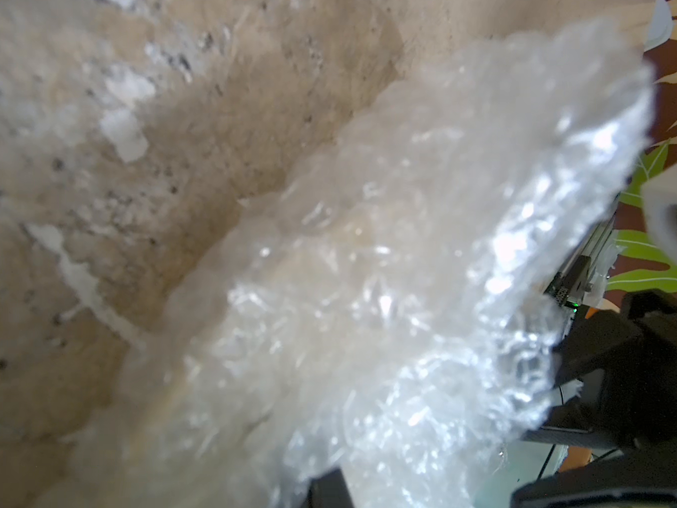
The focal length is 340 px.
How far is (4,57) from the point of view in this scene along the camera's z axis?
0.041m

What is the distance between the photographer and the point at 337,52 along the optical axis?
0.082m

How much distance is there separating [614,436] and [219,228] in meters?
0.205

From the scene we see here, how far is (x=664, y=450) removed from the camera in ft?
0.398

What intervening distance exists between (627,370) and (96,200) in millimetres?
204

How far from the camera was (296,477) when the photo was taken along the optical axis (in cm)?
7.0

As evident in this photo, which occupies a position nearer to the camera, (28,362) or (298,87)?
(28,362)

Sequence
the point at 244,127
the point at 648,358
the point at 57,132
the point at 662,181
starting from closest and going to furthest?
the point at 57,132, the point at 244,127, the point at 662,181, the point at 648,358

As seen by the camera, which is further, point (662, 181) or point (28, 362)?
point (662, 181)

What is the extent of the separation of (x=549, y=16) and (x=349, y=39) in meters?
0.150

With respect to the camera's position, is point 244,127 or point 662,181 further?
point 662,181

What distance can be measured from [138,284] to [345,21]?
0.074 metres

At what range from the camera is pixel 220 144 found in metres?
0.066

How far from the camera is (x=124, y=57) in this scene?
2.00 inches

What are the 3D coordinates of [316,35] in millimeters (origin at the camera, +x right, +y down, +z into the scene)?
(-5, -47, 77)

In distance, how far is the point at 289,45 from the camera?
0.072 m

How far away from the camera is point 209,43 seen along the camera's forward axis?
6.0cm

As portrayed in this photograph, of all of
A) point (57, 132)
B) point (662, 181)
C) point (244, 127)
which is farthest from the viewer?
point (662, 181)

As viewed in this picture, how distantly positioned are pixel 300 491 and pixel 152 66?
8.0 cm

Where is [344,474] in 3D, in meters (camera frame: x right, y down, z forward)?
(0.001, 0.053, 0.088)

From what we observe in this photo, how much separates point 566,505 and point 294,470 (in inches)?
4.29

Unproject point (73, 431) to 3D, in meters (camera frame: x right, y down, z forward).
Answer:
(-0.048, 0.030, 0.057)

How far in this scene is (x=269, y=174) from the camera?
76 mm
